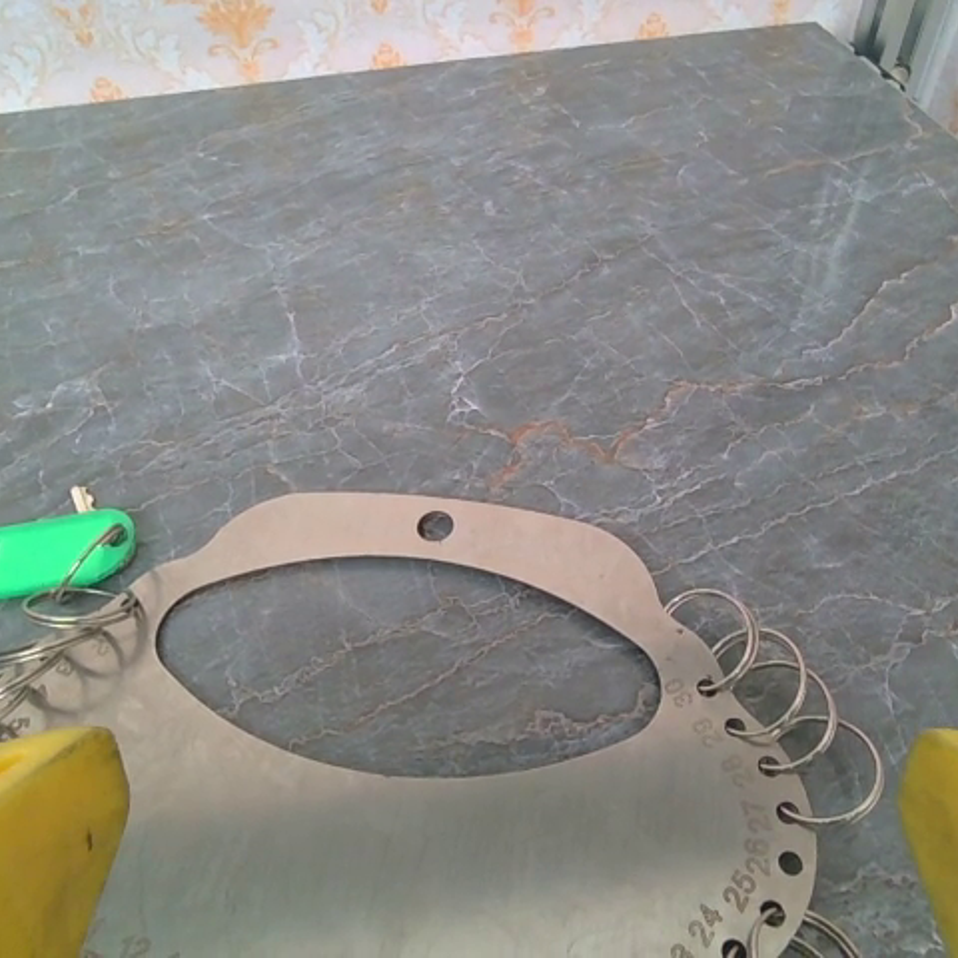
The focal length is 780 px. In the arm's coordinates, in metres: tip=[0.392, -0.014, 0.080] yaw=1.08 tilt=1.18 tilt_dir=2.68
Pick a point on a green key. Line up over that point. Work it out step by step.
Green key: at (36, 557)
Spot straight below the gripper: (535, 904)
Gap right in the picture ≈ -0.122 m
Gap up in the picture ≈ 0.078 m
Picture right, in the arm's axes = (cos(yaw), sin(yaw)) = (cos(1.08), sin(1.08)) = (0.471, 0.882)
Picture up, in the arm's axes = (-sin(yaw), cos(yaw)) = (-0.882, 0.471)
Move = gap right · picture right + gap up · picture up = -0.122 · (0.471, 0.882) + 0.078 · (-0.882, 0.471) = (-0.126, -0.071) m
New position = tip + move = (0.392, -0.014) + (-0.126, -0.071) = (0.266, -0.085) m
Length of the move = √((-0.126)² + (-0.071)²) = 0.145 m
Lined up before the move (within 0.02 m)? 0.145 ≥ 0.02, so no
